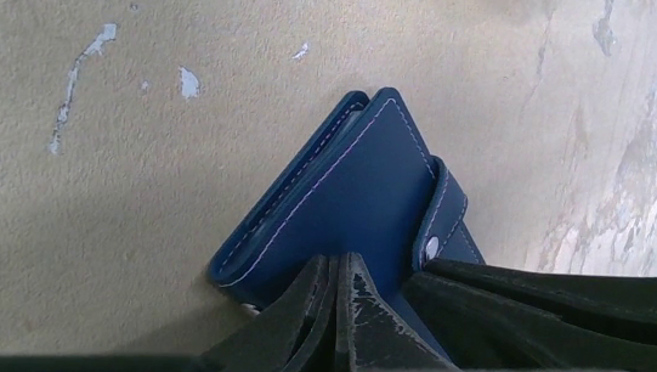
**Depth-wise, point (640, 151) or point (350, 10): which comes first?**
point (350, 10)

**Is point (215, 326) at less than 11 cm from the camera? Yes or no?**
No.

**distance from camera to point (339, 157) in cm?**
15.4

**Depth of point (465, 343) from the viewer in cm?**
15.1

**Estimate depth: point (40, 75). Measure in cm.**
10.8

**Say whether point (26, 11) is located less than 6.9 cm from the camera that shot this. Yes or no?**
No.

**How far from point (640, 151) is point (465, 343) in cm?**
30.5

